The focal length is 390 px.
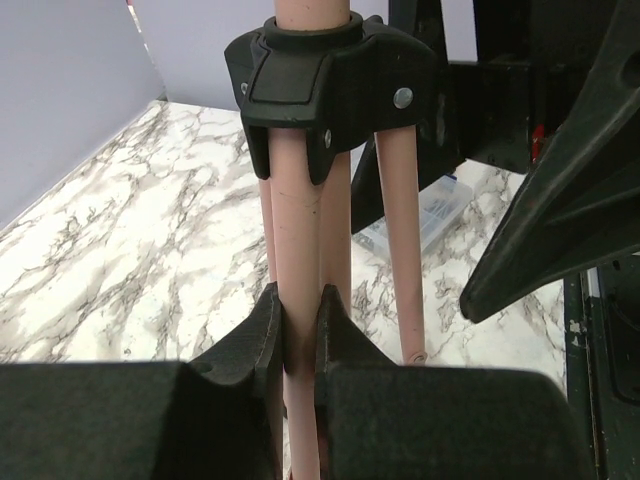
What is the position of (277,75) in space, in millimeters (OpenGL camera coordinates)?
(-11, 39, -90)

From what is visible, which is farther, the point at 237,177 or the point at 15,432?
the point at 237,177

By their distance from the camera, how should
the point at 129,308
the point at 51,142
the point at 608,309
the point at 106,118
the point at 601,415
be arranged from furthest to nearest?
1. the point at 106,118
2. the point at 51,142
3. the point at 129,308
4. the point at 608,309
5. the point at 601,415

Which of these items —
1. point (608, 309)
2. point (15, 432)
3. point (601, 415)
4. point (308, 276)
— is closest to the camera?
point (15, 432)

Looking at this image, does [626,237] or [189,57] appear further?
[189,57]

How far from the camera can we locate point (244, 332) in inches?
3.82

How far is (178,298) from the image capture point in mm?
445

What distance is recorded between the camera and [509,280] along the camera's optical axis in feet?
0.393

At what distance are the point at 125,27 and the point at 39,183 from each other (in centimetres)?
31.2

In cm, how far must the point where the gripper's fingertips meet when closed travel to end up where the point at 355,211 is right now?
5.1

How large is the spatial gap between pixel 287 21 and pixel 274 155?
0.104 ft

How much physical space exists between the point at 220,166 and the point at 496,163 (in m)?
0.487

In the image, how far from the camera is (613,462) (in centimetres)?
30.7

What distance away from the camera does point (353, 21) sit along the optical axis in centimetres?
10.0

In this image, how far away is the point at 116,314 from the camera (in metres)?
0.435

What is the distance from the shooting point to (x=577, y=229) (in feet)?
0.399

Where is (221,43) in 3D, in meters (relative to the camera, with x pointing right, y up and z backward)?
(-0.174, 0.344, -0.665)

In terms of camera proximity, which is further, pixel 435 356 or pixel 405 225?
pixel 435 356

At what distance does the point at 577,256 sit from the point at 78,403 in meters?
0.142

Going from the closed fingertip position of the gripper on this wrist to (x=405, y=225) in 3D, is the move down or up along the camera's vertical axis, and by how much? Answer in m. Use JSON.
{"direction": "up", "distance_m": 0.026}

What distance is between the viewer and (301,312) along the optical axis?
0.116m

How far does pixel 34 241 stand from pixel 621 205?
2.052ft

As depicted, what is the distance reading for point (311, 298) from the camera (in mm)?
116

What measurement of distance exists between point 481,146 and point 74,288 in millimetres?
473

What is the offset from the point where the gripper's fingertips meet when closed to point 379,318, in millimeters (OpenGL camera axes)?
(66, -58, -264)

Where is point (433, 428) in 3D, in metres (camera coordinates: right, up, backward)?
(0.008, -0.014, -0.030)

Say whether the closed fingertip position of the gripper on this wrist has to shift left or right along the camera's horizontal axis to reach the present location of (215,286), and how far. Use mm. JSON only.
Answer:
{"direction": "left", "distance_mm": 118}
